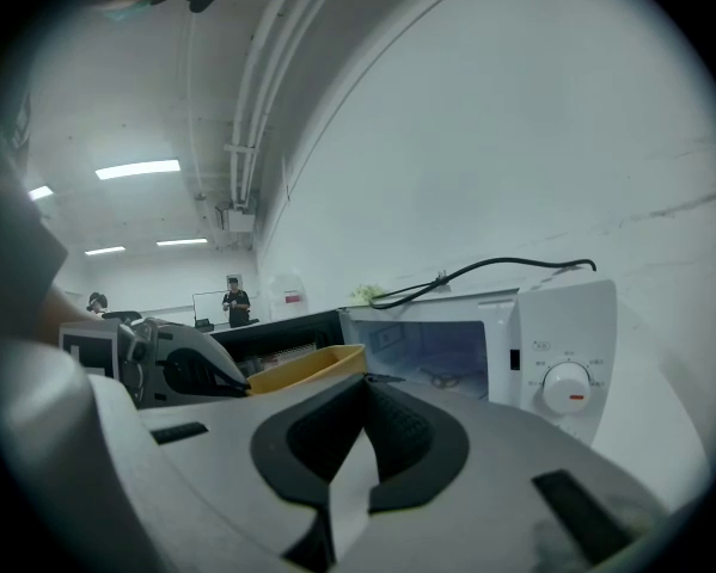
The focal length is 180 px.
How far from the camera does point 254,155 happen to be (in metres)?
1.718

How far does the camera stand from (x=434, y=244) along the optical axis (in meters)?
0.540

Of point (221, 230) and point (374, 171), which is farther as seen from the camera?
point (221, 230)

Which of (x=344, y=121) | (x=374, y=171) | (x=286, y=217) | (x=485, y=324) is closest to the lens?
(x=485, y=324)

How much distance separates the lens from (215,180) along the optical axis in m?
2.560

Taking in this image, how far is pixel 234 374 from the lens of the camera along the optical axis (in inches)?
6.61

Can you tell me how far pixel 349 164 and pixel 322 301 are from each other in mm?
937

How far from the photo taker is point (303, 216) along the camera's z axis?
1.467 meters

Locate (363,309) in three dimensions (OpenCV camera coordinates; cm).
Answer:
(1.2, 4.6, 35.2)

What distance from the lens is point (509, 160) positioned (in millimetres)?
311

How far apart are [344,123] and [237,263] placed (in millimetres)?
5100

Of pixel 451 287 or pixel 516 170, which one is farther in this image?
pixel 451 287

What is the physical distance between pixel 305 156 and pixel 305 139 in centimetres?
19.3

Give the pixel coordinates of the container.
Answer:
(303,368)

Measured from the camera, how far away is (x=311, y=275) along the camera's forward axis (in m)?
1.456

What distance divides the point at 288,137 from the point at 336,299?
2.004m

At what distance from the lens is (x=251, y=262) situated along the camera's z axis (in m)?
4.827

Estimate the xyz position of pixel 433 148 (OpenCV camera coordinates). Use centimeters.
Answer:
(24.4, -45.2, 47.5)
